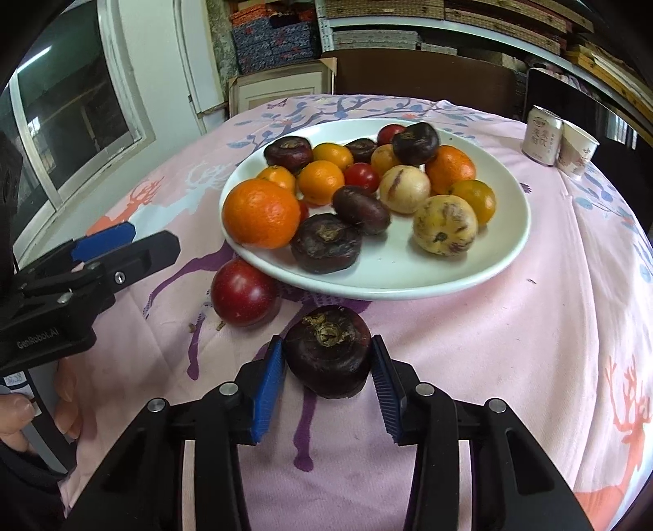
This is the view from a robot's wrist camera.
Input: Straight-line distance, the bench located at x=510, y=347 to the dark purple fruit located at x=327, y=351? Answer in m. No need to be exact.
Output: Roughly 0.11 m.
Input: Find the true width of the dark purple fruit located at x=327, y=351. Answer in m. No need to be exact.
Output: 0.04 m, roughly.
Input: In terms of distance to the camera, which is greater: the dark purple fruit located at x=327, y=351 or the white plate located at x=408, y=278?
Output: That would be the white plate.
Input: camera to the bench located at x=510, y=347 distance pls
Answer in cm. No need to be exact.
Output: 12 cm from the camera.
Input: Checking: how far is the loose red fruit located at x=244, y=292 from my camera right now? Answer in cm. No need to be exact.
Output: 13 cm or so.
